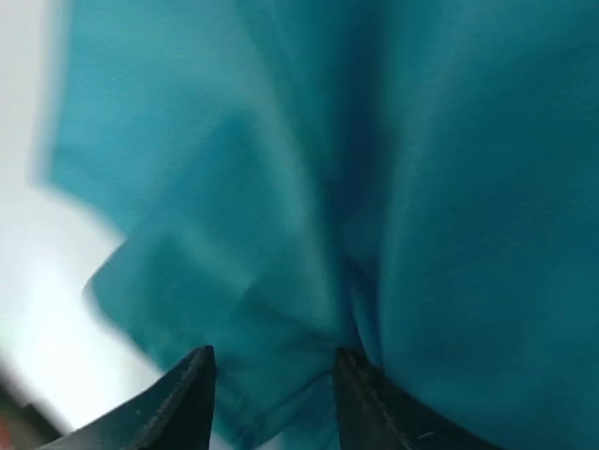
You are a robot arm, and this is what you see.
[request] What is the forward (approach-axis) distance from the jaw tips to the teal cloth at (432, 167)? No need to be exact.
[reply] 6 millimetres
[request] Is the teal cloth found on the right side of the jaws from the camera's view?
A. No B. Yes
[reply] B. Yes
